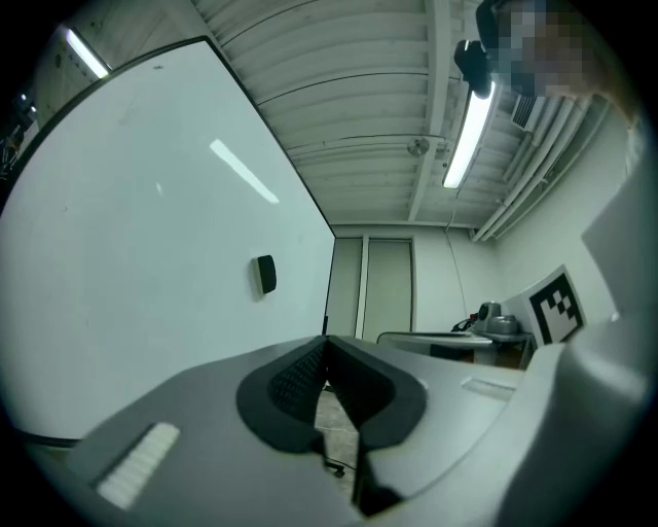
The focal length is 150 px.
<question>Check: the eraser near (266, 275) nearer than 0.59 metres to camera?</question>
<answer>Yes</answer>
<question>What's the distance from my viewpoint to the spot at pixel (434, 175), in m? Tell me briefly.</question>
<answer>The depth of the spot at pixel (434, 175) is 1.442 metres.</answer>
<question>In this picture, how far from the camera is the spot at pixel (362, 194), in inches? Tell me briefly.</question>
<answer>In this image, the depth of the spot at pixel (362, 194) is roughly 77.5 inches.</answer>
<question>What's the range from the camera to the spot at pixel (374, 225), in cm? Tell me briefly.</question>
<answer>The camera is separated from the spot at pixel (374, 225) by 233.5 centimetres.</answer>
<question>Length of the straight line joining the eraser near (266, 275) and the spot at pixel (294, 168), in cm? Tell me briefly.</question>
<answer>The distance separating the eraser near (266, 275) and the spot at pixel (294, 168) is roughly 42.1 centimetres.</answer>
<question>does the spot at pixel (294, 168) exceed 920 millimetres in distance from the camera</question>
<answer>No</answer>
